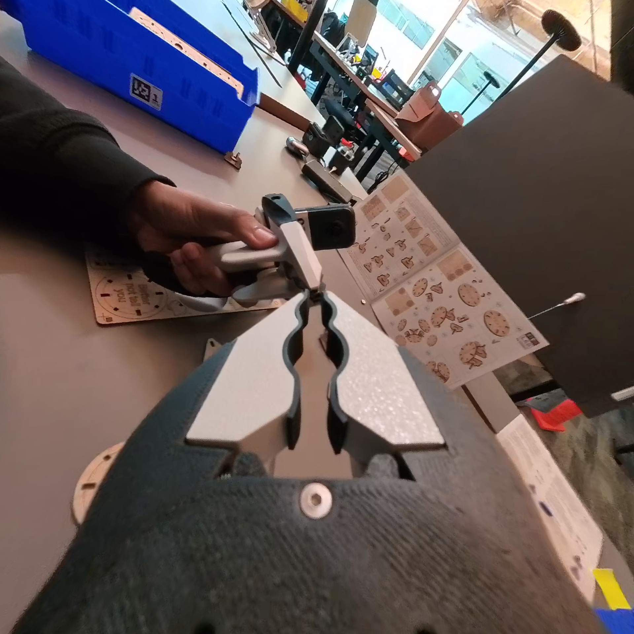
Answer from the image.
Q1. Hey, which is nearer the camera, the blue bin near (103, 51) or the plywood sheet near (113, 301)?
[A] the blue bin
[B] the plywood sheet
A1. B

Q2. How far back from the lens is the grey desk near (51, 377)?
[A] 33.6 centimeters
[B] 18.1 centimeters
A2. B

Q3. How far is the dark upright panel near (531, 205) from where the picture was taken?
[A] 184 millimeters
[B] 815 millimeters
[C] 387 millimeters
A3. C

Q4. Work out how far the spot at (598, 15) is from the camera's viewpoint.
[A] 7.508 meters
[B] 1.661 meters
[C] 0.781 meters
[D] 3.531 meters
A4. D

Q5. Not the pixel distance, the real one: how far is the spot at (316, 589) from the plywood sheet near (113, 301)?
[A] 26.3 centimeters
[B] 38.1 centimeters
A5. A

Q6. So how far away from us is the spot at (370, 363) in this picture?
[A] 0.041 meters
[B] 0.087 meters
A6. B

